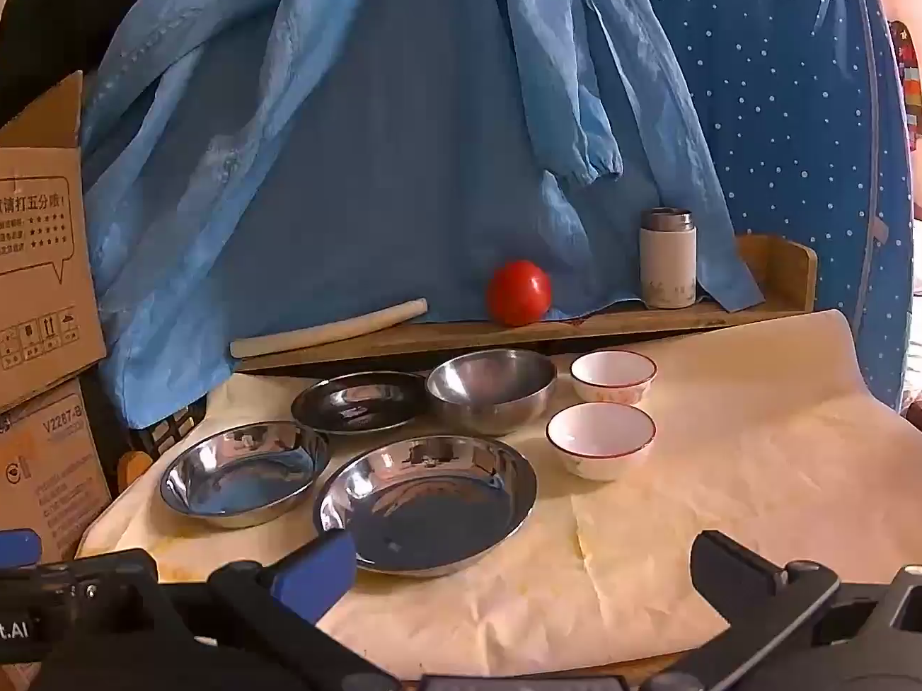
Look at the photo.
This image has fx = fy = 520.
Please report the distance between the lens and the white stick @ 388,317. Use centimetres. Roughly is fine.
58
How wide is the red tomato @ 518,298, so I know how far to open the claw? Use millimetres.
69
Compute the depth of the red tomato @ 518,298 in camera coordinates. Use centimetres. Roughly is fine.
55
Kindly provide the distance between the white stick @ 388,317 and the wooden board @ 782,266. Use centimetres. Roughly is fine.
49
